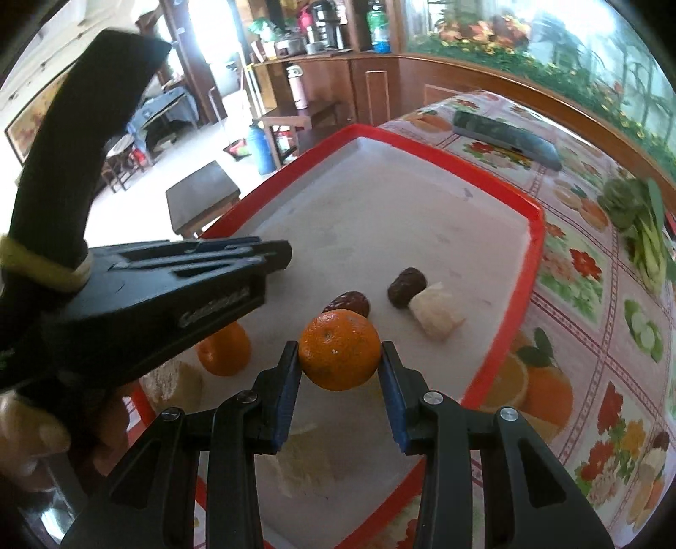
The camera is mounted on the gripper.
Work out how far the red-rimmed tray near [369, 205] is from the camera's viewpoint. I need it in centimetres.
20.6 centimetres.
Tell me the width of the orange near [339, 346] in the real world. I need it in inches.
1.4 inches.
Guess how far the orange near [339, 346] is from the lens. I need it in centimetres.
10.1 centimetres.
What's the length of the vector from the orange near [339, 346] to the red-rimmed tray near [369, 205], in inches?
5.5 inches.
